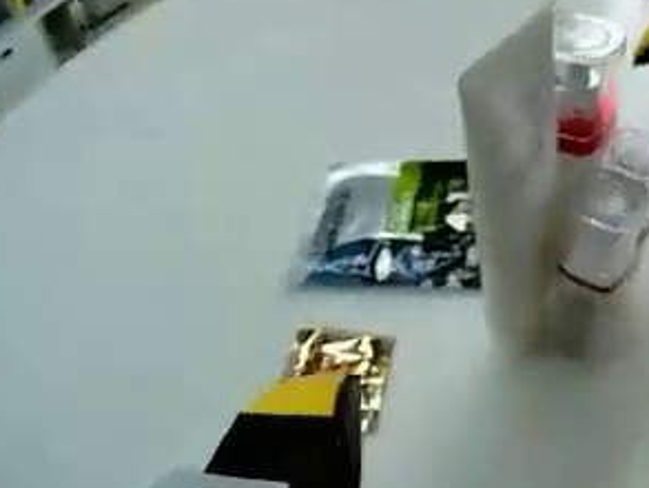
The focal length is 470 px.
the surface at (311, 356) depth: 29 centimeters
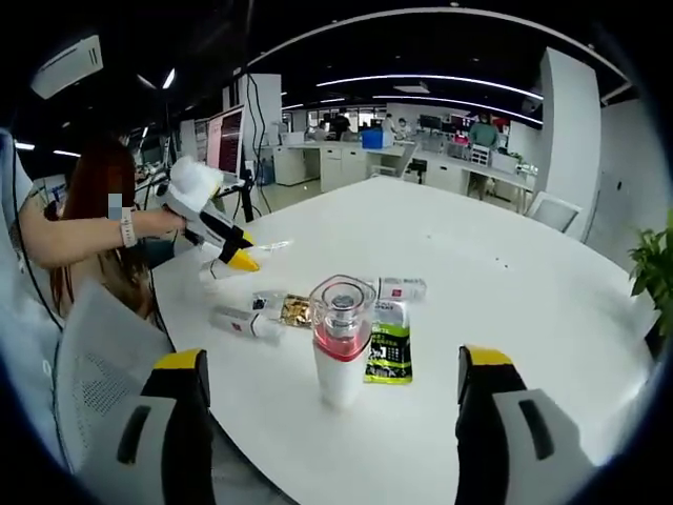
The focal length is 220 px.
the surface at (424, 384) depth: 23 centimeters
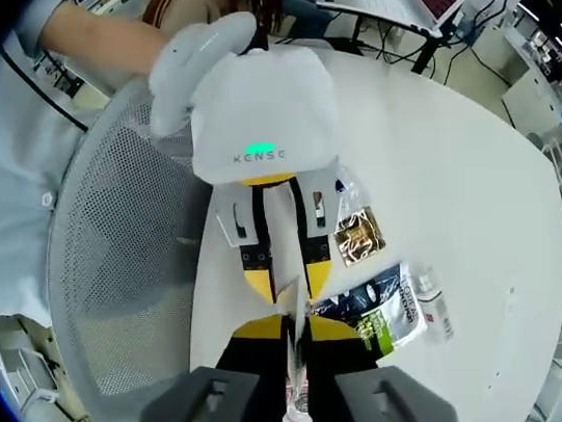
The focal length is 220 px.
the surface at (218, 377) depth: 5 centimeters
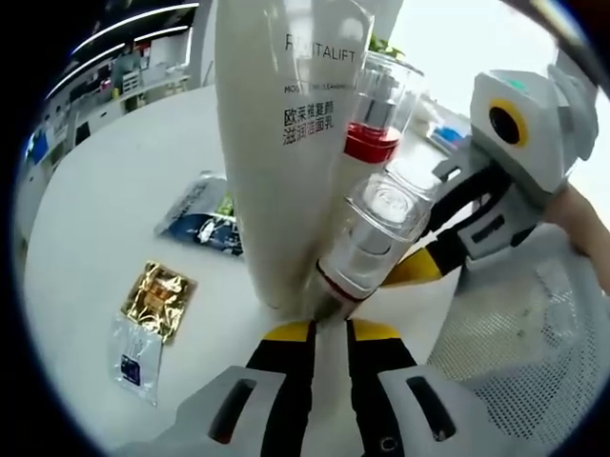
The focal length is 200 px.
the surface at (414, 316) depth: 17 centimeters
